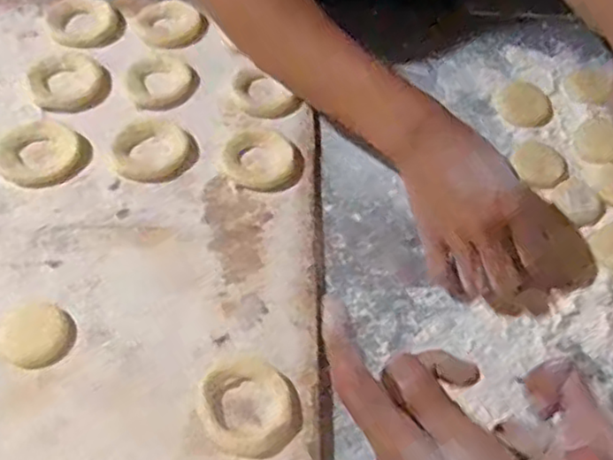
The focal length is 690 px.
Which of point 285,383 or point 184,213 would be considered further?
point 184,213

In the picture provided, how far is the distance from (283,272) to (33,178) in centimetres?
21.9

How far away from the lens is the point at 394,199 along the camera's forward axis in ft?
1.90

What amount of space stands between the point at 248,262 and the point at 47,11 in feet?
1.13

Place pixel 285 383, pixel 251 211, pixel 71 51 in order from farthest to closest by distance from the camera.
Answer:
pixel 71 51 > pixel 251 211 > pixel 285 383

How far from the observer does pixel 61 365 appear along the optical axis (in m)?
0.48

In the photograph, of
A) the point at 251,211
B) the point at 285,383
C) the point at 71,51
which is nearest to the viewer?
the point at 285,383

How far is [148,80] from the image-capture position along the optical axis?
0.63 m

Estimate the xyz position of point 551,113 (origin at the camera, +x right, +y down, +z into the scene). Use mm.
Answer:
(235, -112, 636)

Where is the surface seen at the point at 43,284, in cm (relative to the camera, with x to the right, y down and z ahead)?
(-19.0, 3.9, 51.8)

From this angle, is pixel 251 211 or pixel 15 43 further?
pixel 15 43

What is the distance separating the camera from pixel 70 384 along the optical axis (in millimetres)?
475

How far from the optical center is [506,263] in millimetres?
495

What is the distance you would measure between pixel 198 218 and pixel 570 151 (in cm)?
34.0

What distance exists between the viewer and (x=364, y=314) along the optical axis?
523 millimetres

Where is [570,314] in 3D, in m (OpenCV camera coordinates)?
(0.203, 0.064, 0.516)

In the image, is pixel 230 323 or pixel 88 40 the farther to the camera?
pixel 88 40

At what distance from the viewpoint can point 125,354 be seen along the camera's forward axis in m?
0.49

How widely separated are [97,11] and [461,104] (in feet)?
1.20

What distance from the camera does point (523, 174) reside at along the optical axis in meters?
0.60

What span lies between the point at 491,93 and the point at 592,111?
96 millimetres

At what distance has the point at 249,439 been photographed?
456 mm

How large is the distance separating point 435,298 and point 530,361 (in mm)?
84
